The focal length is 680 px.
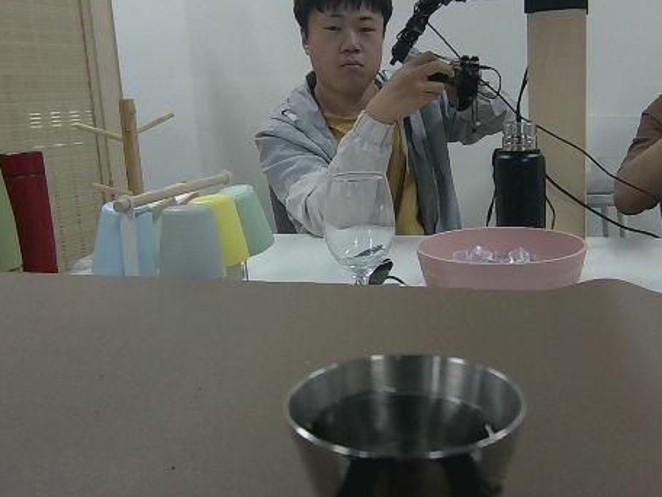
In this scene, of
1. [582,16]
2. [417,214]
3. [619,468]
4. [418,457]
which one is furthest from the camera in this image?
[417,214]

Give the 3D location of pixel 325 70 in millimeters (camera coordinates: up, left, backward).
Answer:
(395, 11, -1487)

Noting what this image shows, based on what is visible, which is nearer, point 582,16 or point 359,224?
point 359,224

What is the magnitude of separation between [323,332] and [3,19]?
4.899ft

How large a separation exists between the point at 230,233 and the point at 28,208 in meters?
0.28

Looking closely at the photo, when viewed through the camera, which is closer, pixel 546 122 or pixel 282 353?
pixel 282 353

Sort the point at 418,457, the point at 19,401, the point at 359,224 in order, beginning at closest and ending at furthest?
1. the point at 418,457
2. the point at 19,401
3. the point at 359,224

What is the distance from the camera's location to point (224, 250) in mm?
826

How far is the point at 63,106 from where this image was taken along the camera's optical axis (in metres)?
1.81

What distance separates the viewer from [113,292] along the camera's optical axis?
0.66 metres

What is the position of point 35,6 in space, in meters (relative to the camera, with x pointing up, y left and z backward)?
(0.607, 0.740, -1.718)

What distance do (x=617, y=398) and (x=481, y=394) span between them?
19.0 centimetres

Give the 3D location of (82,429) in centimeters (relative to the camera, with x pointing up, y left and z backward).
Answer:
(-10.0, 13.7, -38.8)

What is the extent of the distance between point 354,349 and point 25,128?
4.913 ft

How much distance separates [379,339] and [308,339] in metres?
0.05

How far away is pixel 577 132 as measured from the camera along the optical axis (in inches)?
43.09

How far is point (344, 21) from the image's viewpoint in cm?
142.5

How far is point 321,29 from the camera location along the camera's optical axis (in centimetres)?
144.9

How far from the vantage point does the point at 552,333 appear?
472mm

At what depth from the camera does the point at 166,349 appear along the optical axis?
0.50 metres

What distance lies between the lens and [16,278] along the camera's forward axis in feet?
2.42
